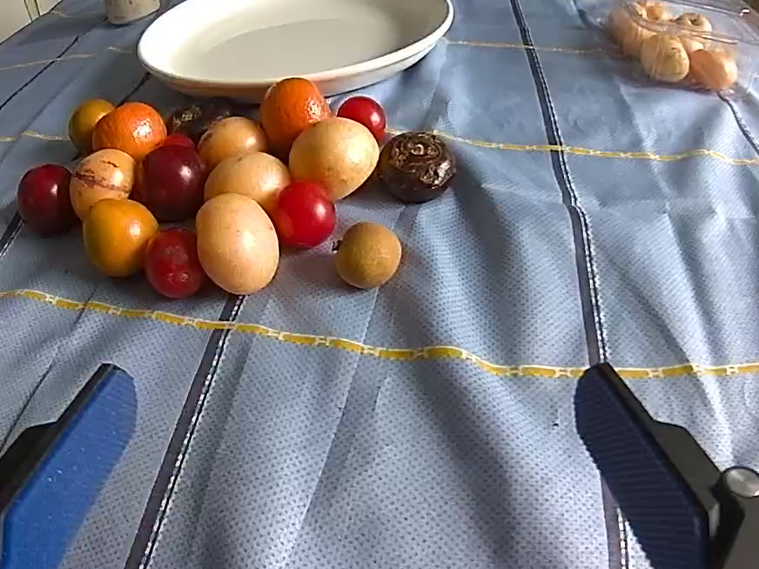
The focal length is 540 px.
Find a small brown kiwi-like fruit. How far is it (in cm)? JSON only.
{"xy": [369, 250], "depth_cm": 23.0}
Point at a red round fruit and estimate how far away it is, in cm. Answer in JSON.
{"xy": [306, 215], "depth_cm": 24.9}
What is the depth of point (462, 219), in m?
0.269
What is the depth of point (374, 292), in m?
0.237
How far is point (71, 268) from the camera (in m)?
0.260
